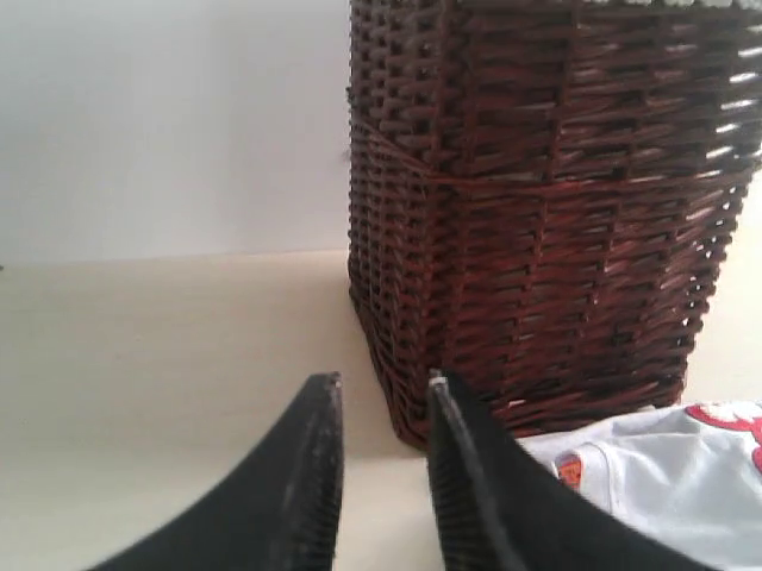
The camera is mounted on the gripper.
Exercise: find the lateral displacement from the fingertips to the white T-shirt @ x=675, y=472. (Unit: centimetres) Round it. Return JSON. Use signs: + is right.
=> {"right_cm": 18}
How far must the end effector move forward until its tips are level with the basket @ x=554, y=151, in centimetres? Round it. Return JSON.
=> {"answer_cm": 22}
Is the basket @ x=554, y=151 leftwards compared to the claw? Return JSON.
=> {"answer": false}
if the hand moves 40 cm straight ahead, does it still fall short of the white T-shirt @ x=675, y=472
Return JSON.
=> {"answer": false}
